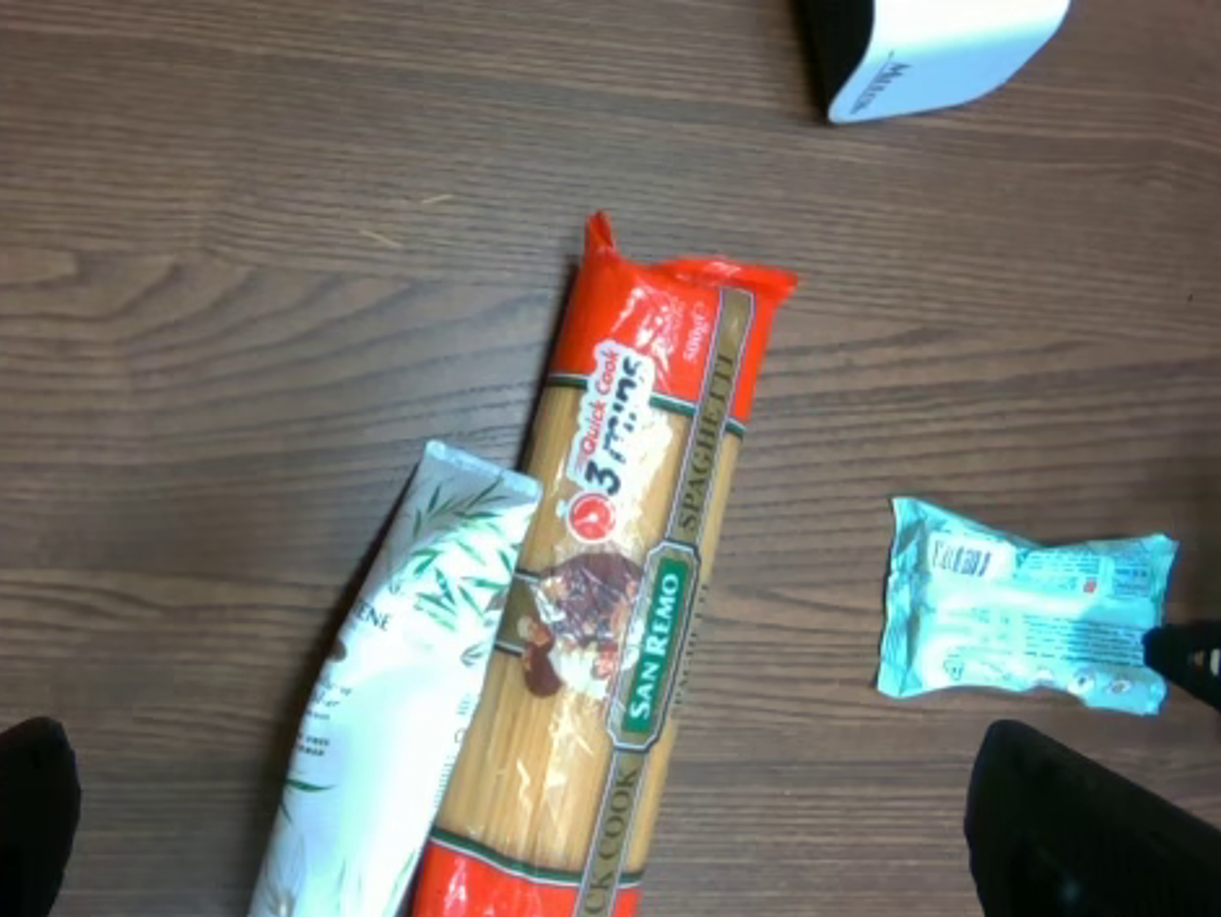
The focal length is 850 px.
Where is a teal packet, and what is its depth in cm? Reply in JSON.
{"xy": [1022, 614], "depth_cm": 35.0}
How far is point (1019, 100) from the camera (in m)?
0.395
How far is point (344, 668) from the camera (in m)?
0.290
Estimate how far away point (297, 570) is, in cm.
33.4
